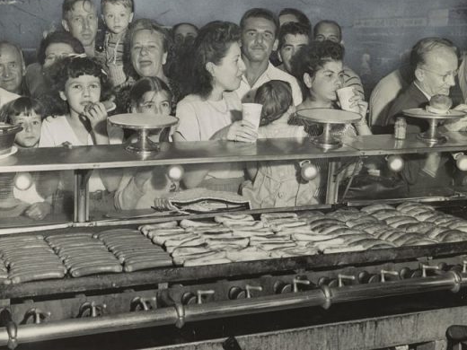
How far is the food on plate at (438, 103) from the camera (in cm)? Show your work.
Opposite edges: (425, 105), (452, 105)
True size ≈ 21.5 cm
Size in pixels = 452 − 425 = 27 px
Focal length ≈ 650 px
Depth = focal length × true size ÷ size in pixels = 650 × 21.5 ÷ 27 = 517.6 cm
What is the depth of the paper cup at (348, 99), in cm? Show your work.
Opposite edges: (348, 86), (348, 111)
True size ≈ 21.1 cm
Size in pixels = 111 − 86 = 25 px
Depth = focal length × true size ÷ size in pixels = 650 × 21.1 ÷ 25 = 548.6 cm
